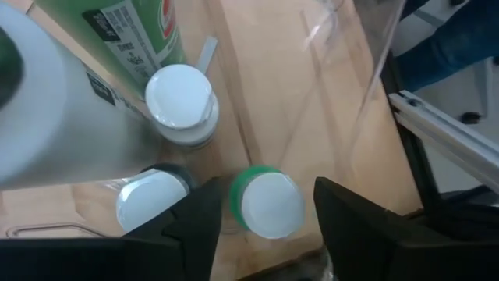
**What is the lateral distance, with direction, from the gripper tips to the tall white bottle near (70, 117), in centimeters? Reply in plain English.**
Laterally, the tall white bottle near (70, 117) lies away from the gripper tips by 5.9 cm to the left.

